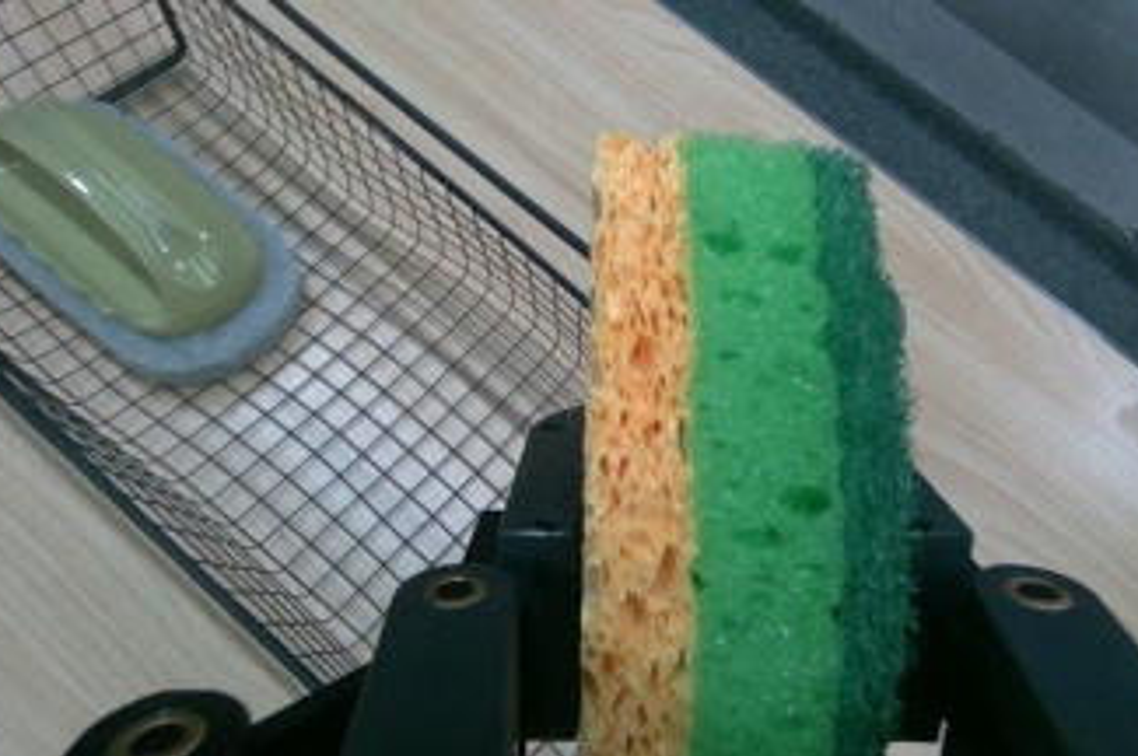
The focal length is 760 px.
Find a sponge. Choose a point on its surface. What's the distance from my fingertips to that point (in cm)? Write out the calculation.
Where the fingertips would meet: at (692, 463), depth ≈ 11.2 cm
Sponge: at (110, 222), depth ≈ 26.6 cm
Ahead = object depth - fingertip depth = 26.6 - 11.2 = 15.4 cm
Right of the fingertips ≈ -19.3 cm
Down from the fingertips ≈ -7.6 cm
Straight-line distance = sqrt(ahead^2 + right^2 + down^2) = sqrt(15.4^2 + (-19.3)^2 + (-7.6)^2) = 25.8 cm
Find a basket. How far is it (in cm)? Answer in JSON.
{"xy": [306, 477], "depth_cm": 29.8}
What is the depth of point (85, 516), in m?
0.280
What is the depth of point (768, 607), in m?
0.061
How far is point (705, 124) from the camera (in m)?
0.399
